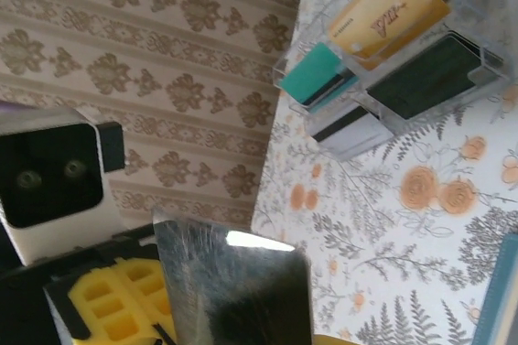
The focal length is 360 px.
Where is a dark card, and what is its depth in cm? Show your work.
Pixel: (432, 75)
Edges: (389, 108), (477, 49)
Apparent size = sqrt((477 - 389)^2 + (108 - 49)^2) = 106 px
Physical size: about 8.2 cm
Depth = focal length * physical size / apparent size = 360 * 8.2 / 106 = 27.8 cm
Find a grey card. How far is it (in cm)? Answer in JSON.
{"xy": [239, 308], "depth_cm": 7.6}
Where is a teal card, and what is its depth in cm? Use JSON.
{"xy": [313, 75], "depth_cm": 37.5}
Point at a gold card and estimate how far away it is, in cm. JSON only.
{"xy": [385, 23], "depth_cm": 28.7}
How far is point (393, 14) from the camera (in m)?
0.278
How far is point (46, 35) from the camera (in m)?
0.568
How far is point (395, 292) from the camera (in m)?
0.331
